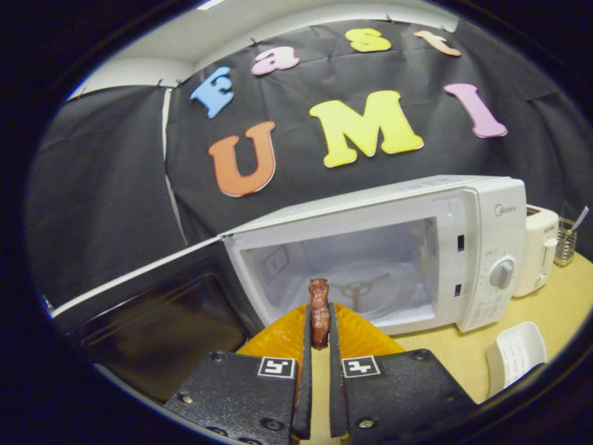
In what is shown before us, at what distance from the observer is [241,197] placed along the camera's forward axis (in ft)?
2.460

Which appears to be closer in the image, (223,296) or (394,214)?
(394,214)

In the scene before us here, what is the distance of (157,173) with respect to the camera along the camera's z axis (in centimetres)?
71.3

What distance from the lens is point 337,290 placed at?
0.414 m

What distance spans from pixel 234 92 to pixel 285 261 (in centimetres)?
85.0

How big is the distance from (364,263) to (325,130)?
51.2cm

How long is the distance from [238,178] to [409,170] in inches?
24.57

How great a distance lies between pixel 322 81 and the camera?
0.583m

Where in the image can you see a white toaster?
(538, 247)

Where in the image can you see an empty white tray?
(517, 358)

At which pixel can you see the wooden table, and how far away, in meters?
[446,352], 0.162 meters

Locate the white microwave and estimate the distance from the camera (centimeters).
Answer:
[471,247], 16.3 centimeters

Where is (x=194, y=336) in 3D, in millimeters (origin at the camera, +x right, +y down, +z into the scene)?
(-138, 166, 191)

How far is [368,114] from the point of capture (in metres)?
0.561

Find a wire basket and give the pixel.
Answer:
(566, 244)

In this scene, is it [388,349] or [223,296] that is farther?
[223,296]

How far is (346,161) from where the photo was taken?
0.613 metres

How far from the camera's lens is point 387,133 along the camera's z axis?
0.552 metres

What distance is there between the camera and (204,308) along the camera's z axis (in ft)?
0.734

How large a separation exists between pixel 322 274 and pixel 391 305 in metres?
0.229

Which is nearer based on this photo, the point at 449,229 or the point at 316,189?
the point at 449,229

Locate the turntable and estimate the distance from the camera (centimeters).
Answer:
(369,284), 39.3 centimeters

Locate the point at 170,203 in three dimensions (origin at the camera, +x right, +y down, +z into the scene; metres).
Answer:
(-0.563, -0.097, 0.743)
